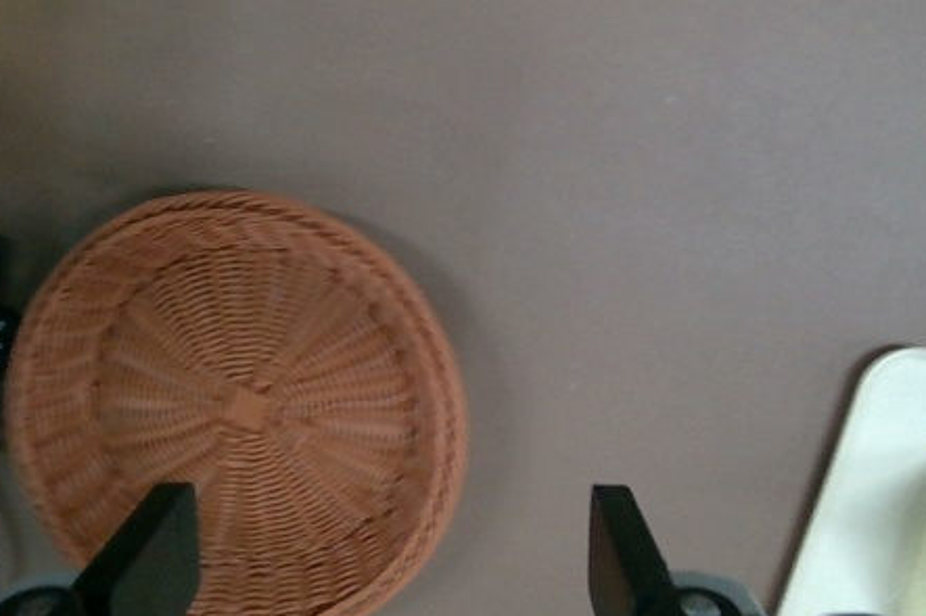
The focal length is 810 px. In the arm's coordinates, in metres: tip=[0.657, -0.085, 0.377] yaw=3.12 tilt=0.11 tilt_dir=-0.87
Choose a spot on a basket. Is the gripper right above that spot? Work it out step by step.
Basket: at (235, 401)
Spot straight below the gripper: (479, 275)
Gap right in the picture ≈ -0.162 m
Gap up in the picture ≈ -0.082 m
Picture right, in the arm's axes = (cos(yaw), sin(yaw)) = (cos(3.12), sin(3.12)) = (-1.000, 0.022)
Picture up, in the arm's axes = (-sin(yaw), cos(yaw)) = (-0.022, -1.000)
Move = gap right × picture right + gap up × picture up = -0.162 × (-1.000, 0.022) + (-0.082) × (-0.022, -1.000) = (0.164, 0.078) m
Goal = tip + move = (0.657, -0.085) + (0.164, 0.078) = (0.821, -0.007) m
Length of the move = √(0.164² + 0.078²) = 0.182 m
Lined up (within 0.02 m)? 0.182 ≥ 0.02, so no
